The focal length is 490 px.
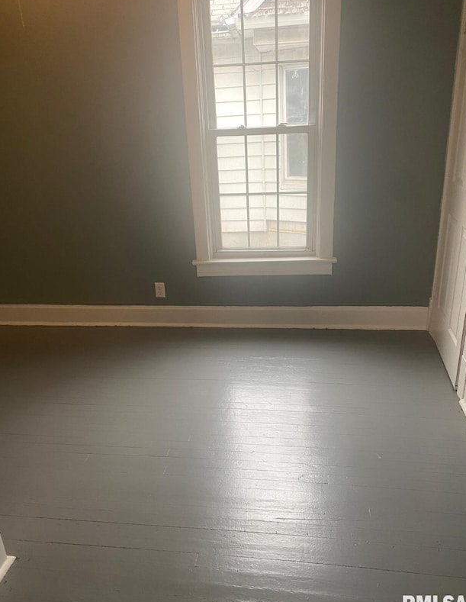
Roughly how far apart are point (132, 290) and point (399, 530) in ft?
7.48

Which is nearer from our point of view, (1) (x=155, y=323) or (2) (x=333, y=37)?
(2) (x=333, y=37)

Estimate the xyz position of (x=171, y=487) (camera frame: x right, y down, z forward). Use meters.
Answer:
(-0.25, 0.76, 1.99)

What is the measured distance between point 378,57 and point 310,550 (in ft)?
8.14

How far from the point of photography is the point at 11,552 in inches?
67.9

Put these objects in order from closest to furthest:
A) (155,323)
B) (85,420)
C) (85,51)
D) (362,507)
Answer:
(362,507) → (85,420) → (85,51) → (155,323)

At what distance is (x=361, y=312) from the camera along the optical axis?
3.23m

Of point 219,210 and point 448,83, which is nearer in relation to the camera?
point 448,83

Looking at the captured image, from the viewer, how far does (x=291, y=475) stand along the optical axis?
202cm

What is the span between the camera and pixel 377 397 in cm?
251

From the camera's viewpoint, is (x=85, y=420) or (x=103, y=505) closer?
(x=103, y=505)

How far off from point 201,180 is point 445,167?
1442 millimetres

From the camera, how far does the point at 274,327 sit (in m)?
3.33

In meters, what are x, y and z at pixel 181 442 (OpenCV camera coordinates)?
(-0.24, 0.65, 2.25)

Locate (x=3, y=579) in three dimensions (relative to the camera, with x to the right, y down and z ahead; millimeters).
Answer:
(-770, 934, 1632)

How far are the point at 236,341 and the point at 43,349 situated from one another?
1256 mm

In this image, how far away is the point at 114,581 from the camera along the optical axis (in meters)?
1.61

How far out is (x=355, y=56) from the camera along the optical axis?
272 centimetres

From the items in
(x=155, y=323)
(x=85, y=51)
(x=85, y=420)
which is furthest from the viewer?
(x=155, y=323)

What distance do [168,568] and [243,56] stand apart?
264cm

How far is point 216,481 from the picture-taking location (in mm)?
2010

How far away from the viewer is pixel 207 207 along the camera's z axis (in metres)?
3.14

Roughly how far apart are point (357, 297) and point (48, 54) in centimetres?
241
